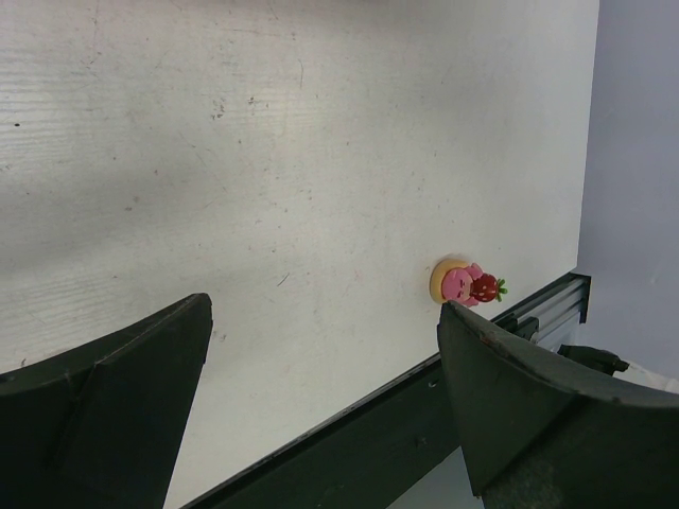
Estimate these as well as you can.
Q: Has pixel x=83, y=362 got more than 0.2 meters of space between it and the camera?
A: No.
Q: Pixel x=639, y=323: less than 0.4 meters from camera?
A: No.
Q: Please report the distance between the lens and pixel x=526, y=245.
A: In this image, the depth of pixel x=526, y=245 is roughly 0.584 meters.
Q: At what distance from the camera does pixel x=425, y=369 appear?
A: From where the picture was taken, pixel x=425, y=369 is about 0.470 meters away.
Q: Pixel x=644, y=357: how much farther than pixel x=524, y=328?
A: Taking pixel x=524, y=328 as the reference, pixel x=644, y=357 is farther away by 0.100 meters.
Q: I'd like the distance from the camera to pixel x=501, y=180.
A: Looking through the camera, pixel x=501, y=180 is about 0.508 meters away.
